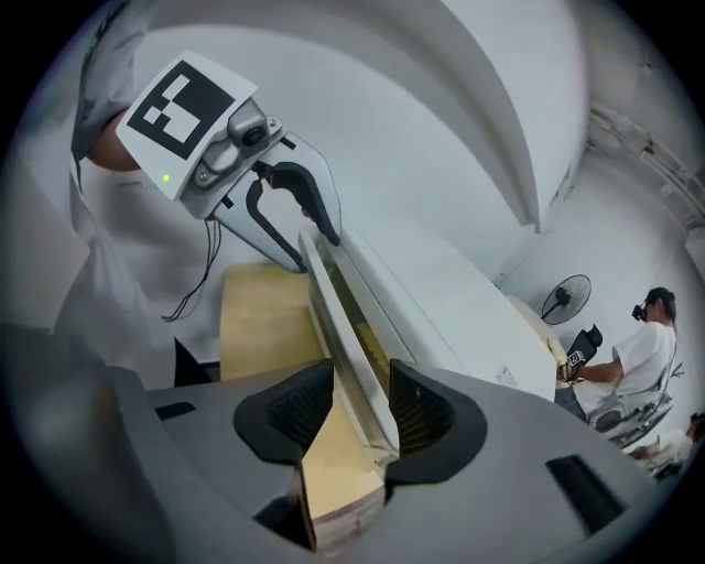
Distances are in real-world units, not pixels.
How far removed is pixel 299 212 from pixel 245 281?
0.808 feet

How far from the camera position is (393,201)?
0.538 meters

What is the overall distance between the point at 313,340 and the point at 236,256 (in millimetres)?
340

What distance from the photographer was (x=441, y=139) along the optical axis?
1.394 ft

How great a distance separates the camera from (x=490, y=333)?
0.438ft

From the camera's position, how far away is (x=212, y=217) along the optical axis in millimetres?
107

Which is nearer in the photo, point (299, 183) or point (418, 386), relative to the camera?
point (418, 386)

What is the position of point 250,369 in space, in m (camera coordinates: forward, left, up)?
(0.268, 0.204, -0.175)

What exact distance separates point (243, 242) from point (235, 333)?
25.5 centimetres

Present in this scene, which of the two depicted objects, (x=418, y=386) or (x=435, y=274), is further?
(x=435, y=274)

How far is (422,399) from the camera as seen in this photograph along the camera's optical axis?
0.060 meters

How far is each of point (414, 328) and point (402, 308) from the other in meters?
0.019

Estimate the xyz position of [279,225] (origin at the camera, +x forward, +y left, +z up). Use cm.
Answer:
(43.3, 21.6, 15.3)

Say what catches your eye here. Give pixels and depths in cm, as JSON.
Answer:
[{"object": "handle bar", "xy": [332, 310], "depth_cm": 14.2}]

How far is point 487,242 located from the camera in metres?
1.192

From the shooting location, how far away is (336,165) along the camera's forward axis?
380 mm

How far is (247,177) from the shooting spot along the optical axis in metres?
0.107

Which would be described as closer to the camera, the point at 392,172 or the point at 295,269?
the point at 295,269
